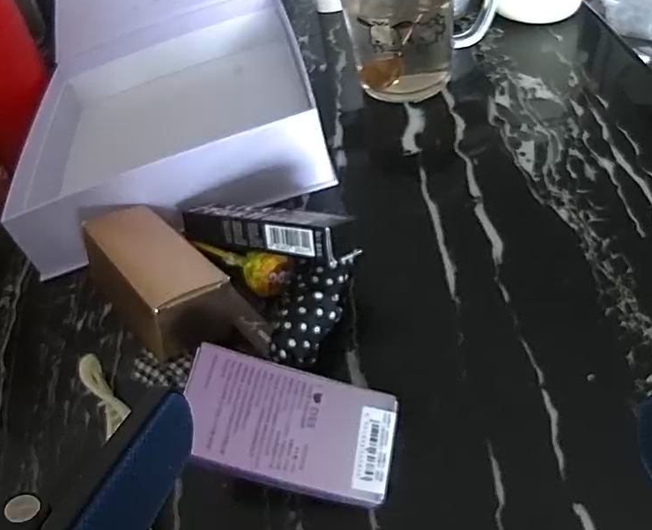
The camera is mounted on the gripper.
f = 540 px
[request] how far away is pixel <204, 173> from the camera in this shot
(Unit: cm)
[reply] 32.1 cm.
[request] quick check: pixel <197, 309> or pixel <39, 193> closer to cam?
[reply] Pixel <197, 309> sits closer.
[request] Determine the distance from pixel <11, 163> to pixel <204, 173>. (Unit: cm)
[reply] About 25.4 cm apart.
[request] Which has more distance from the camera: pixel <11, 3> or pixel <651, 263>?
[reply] That's pixel <11, 3>.
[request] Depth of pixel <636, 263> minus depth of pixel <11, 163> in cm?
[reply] Roughly -17.7 cm.
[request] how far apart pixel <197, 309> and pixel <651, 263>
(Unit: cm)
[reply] It's about 24.1 cm.
